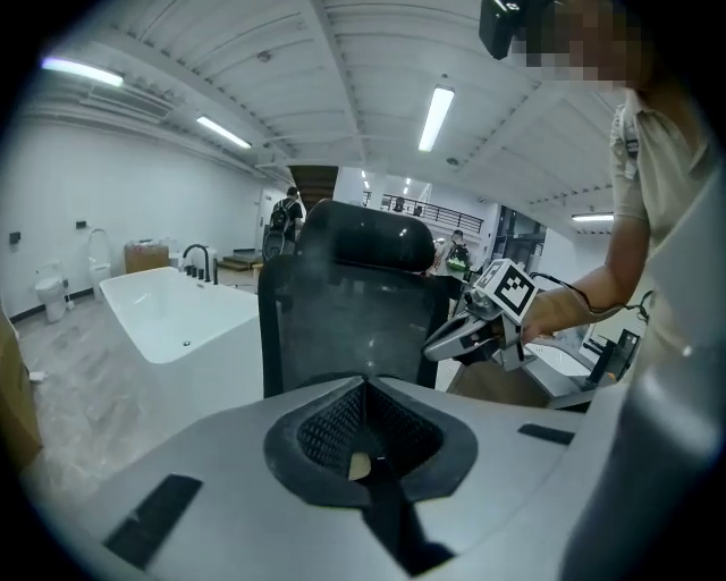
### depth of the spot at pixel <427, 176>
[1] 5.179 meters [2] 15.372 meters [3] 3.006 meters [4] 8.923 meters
3

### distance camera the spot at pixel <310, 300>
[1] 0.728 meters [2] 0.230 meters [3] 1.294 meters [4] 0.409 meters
4

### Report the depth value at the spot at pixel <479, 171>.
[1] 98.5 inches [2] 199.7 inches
1

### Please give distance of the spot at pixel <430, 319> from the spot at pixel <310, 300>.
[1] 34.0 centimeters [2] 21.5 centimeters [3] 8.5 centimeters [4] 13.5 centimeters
1

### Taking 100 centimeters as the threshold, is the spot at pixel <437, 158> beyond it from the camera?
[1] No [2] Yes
2

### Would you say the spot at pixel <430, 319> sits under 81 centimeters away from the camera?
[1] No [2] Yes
2

